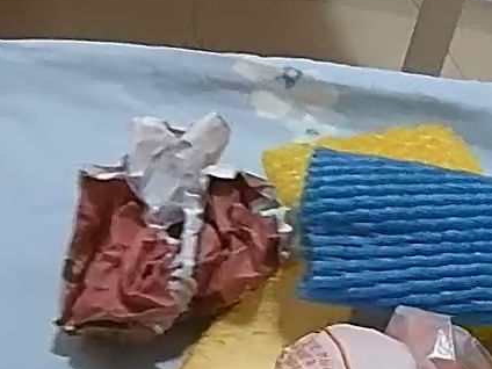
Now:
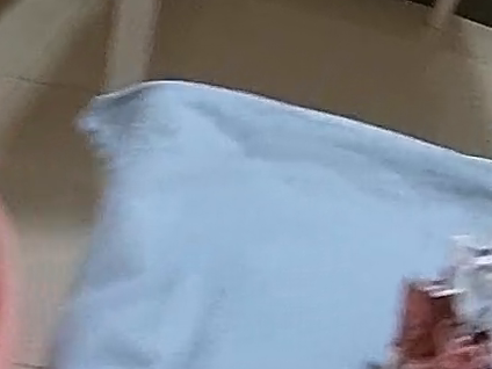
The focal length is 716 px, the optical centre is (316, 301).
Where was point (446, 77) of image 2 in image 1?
[298, 24]
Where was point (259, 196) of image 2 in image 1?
out of view
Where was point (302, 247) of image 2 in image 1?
[6, 172]
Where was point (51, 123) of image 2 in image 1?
out of view
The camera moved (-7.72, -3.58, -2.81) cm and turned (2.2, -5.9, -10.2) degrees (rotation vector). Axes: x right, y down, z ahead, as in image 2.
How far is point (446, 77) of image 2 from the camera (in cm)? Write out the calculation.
Same point in image 1: (298, 24)
Lens distortion: too large to triangulate
Depth: about 160.5 cm
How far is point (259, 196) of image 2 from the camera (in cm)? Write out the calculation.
Same point in image 1: out of view, so can't triangulate
Depth: about 30.7 cm
